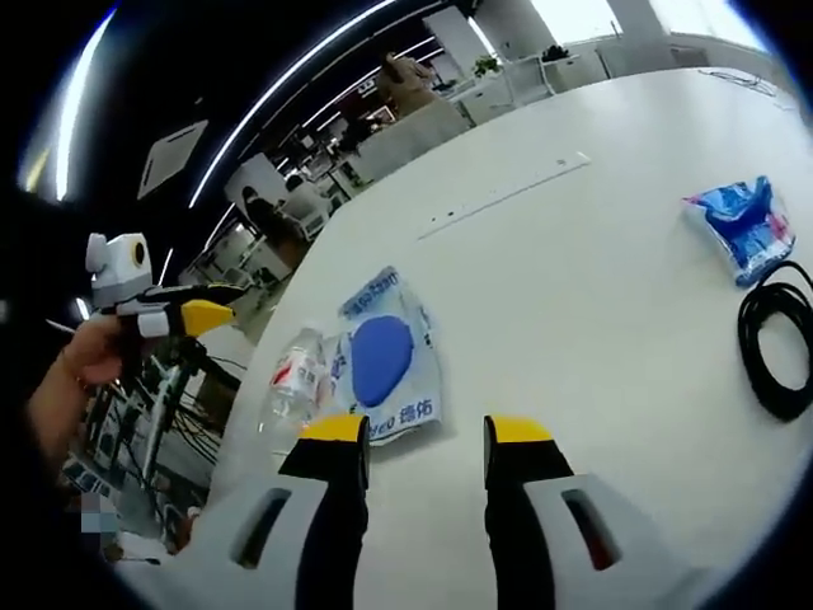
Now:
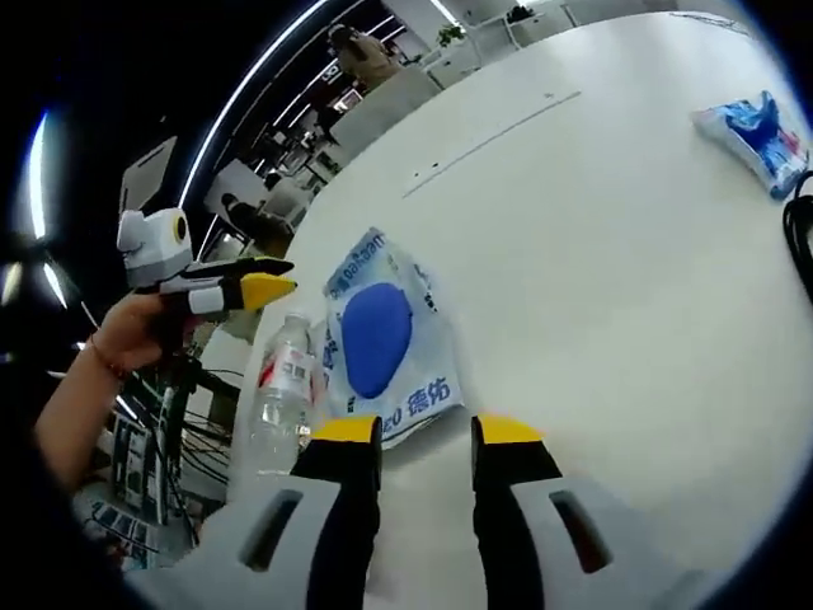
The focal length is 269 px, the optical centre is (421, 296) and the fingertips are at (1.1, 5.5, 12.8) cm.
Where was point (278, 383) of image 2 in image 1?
[291, 383]
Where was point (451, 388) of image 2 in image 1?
[434, 407]
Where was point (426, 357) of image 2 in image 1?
[419, 382]
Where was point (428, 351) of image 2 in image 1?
[421, 377]
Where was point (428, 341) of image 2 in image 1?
[423, 370]
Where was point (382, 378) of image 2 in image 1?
[382, 392]
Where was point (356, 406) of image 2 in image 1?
[357, 411]
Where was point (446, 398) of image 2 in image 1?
[429, 414]
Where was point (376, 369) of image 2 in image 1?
[378, 384]
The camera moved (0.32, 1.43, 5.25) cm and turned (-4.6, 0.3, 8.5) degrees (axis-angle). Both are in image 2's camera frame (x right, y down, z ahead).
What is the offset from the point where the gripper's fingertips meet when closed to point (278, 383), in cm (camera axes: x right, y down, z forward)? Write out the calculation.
In image 1: (291, 383)
Lens distortion: too large to triangulate
Estimated depth ≈ 21.1 cm
Right of the camera ≈ -13.0 cm
Down from the camera ≈ 7.9 cm
From the fingertips = (right, down, depth) - fingertips = (-13.0, 7.9, 21.1) - (1.1, 5.5, 12.8) = (-14.1, 2.4, 8.3) cm
Between the fingers? no
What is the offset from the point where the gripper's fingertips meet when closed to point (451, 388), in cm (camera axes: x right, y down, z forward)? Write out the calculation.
In image 1: (434, 407)
Lens distortion: small
Without the rotation = (434, 407) rotated by (4.6, -0.3, -8.5) degrees = (446, 380)
Parallax in y = 380 - 388 = -8 px, too small to triangulate
Estimated depth ≈ 13.4 cm
Right of the camera ≈ 1.6 cm
Down from the camera ≈ 4.8 cm
From the fingertips = (right, down, depth) - fingertips = (1.6, 4.8, 13.4) - (1.1, 5.5, 12.8) = (0.5, -0.7, 0.6) cm
Between the fingers? maybe
